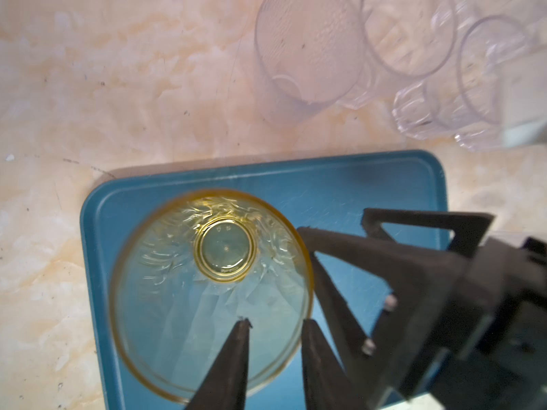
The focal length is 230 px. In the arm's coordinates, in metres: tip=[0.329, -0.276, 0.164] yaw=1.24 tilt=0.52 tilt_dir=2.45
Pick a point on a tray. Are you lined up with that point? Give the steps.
Tray: at (321, 191)
Going straight down, the gripper lands at: (245, 256)
Gap right in the picture ≈ 0.084 m
Gap up in the picture ≈ 0.065 m
Picture right, in the arm's axes = (cos(yaw), sin(yaw)) = (cos(1.24), sin(1.24)) = (0.325, 0.946)
Picture up, in the arm's axes = (-sin(yaw), cos(yaw)) = (-0.946, 0.325)
Move = gap right * picture right + gap up * picture up = 0.084 * (0.325, 0.946) + 0.065 * (-0.946, 0.325) = (-0.034, 0.101) m
Target = tip + move = (0.329, -0.276) + (-0.034, 0.101) = (0.295, -0.175) m
Length of the move = sqrt((-0.034)^2 + 0.101^2) = 0.107 m
Lined up (within 0.02 m)? 0.107 >= 0.02, so no
